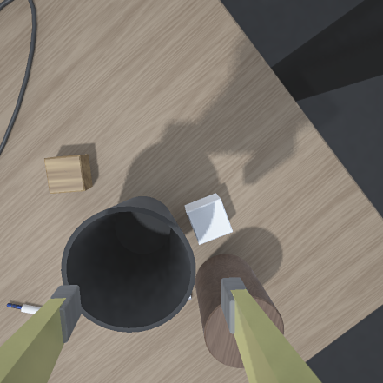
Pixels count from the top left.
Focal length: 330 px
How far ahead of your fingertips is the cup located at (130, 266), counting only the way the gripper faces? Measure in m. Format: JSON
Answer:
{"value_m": 0.105}
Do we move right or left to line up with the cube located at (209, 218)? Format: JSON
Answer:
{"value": "right"}
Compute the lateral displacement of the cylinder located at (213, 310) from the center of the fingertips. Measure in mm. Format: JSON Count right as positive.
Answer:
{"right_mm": 38}
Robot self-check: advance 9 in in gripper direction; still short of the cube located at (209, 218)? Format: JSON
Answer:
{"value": false}
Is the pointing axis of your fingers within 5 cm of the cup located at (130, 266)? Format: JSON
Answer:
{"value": true}
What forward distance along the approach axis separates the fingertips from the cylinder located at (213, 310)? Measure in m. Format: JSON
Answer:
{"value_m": 0.051}
